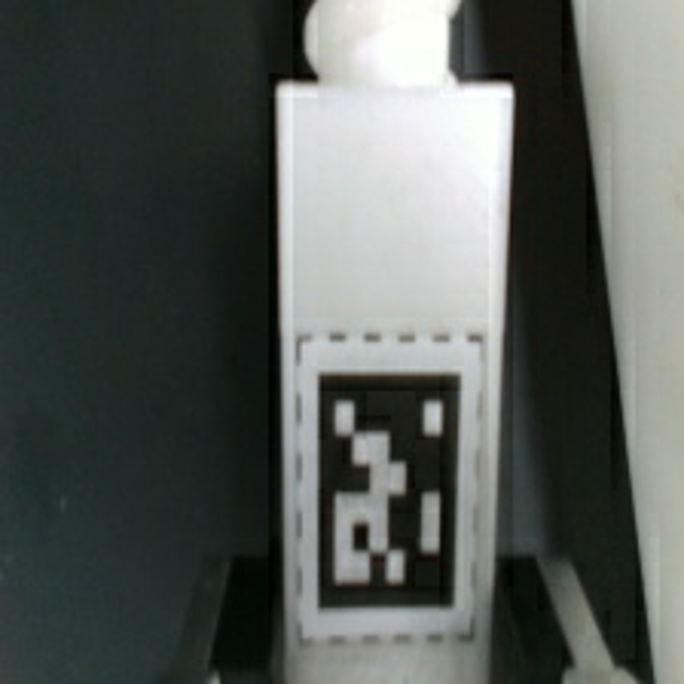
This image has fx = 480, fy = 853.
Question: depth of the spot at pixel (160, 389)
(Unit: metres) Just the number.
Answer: 0.092

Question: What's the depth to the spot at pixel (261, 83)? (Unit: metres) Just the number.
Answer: 0.087

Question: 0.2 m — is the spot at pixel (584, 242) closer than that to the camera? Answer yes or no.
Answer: yes

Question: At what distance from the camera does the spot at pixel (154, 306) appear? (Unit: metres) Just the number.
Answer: 0.090

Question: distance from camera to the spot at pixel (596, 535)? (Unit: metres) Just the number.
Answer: 0.103

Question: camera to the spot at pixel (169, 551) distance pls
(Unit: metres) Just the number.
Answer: 0.096

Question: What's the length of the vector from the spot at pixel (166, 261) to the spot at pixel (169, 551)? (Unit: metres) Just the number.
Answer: 0.032

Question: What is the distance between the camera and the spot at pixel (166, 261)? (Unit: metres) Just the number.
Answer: 0.089

